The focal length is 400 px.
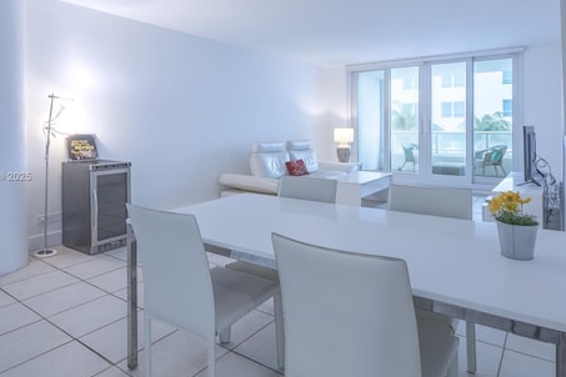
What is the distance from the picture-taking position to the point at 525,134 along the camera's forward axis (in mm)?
3488

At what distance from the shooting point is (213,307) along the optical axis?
1.50 metres

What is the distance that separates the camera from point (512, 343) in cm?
220

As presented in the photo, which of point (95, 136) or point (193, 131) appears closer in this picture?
point (95, 136)

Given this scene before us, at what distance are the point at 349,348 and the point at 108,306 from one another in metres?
2.02

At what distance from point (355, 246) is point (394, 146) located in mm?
6451

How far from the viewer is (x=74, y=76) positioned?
3.86 metres

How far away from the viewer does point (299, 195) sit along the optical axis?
2.54 metres

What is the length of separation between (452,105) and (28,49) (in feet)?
20.6

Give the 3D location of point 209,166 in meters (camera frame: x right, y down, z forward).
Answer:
(-1.02, -0.31, 5.45)

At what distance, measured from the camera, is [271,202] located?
2.35m

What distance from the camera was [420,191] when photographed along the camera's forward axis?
2107 mm

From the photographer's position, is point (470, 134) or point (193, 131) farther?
point (470, 134)

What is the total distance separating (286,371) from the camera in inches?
51.1

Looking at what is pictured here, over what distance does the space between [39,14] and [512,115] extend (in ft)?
21.6

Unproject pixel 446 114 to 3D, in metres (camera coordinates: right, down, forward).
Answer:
(2.84, -1.30, 6.99)

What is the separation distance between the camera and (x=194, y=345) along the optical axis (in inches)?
85.0

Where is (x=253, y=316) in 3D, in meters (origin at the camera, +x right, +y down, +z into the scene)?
(-0.19, 0.80, 2.52)

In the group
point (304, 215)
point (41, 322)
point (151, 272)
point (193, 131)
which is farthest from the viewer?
point (193, 131)

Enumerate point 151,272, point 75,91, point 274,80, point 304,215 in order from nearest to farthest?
point 151,272
point 304,215
point 75,91
point 274,80

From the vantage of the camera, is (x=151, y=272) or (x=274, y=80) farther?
(x=274, y=80)

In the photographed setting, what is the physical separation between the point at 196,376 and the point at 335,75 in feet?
22.6

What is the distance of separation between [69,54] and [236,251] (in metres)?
3.39
